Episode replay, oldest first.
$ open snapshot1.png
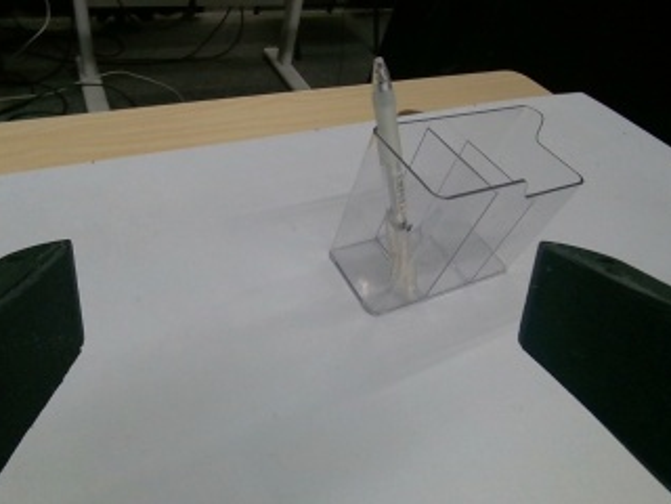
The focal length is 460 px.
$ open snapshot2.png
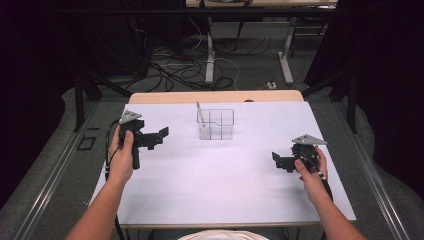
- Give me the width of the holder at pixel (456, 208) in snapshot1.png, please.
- Around 148 millimeters, I'd say.
